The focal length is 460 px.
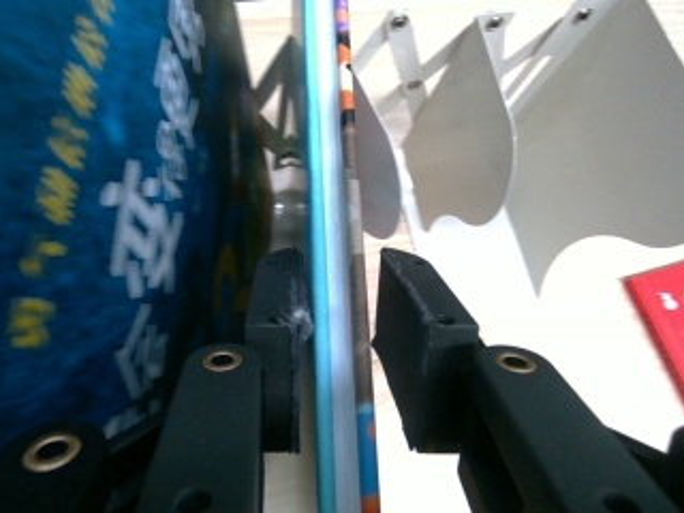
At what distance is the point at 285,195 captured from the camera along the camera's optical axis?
359mm

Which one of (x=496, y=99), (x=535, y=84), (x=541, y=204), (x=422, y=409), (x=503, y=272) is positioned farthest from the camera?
(x=503, y=272)

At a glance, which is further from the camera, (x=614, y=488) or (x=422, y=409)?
(x=422, y=409)

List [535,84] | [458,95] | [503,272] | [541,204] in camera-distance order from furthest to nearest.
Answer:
[503,272] → [541,204] → [535,84] → [458,95]

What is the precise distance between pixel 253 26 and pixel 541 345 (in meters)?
0.361

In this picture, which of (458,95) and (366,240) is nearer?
(458,95)

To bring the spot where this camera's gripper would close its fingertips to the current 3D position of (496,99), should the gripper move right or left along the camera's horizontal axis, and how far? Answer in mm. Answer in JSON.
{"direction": "right", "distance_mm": 79}

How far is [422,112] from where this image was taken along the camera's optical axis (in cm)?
32.9

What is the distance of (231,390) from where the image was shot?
6.3cm

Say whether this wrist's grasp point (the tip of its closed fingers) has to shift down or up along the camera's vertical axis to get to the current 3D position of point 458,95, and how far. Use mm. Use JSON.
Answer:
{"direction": "up", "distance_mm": 101}

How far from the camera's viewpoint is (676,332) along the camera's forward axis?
0.377m

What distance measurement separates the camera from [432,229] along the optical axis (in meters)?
0.377

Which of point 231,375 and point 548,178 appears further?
point 548,178

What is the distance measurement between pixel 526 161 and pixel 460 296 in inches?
4.40

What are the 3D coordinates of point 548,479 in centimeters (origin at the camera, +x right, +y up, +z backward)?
(2.2, -2.4, -5.1)

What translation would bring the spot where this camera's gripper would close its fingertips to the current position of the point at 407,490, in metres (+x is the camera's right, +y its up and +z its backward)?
(0.043, -0.150, -0.200)

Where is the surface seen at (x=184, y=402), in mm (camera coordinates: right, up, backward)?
(-21, -19, -59)

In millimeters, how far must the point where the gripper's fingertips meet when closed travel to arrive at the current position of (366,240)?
253

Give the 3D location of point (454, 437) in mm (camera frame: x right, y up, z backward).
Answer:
(19, -31, -82)

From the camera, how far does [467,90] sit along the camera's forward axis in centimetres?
27.0

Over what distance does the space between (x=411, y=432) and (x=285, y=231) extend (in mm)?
277

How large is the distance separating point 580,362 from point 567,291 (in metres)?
0.055

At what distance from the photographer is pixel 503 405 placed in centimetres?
6.3

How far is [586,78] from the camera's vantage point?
0.292 m

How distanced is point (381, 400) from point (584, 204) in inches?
7.33

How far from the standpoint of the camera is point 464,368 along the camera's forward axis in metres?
0.079

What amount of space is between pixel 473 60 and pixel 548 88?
0.093 meters
